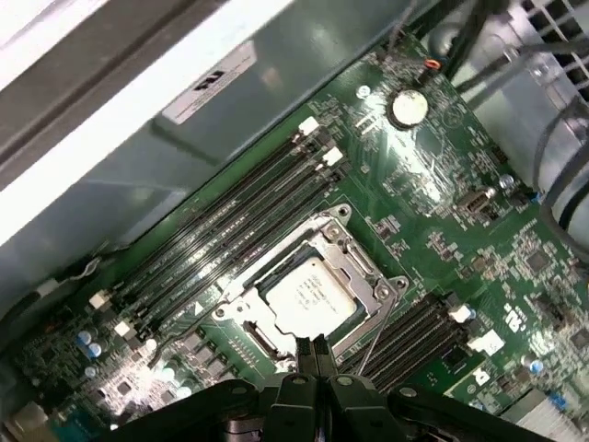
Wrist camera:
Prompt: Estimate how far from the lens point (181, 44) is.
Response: 61 mm

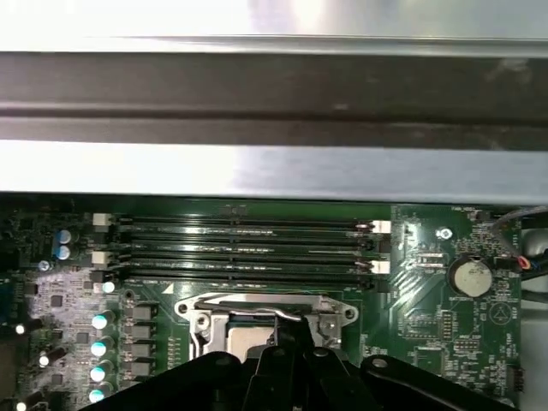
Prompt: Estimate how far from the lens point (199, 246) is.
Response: 193 mm

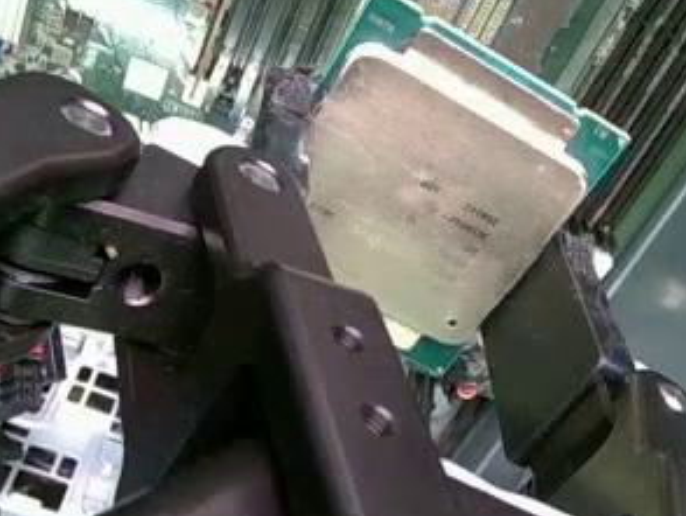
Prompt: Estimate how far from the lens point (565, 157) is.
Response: 142 mm

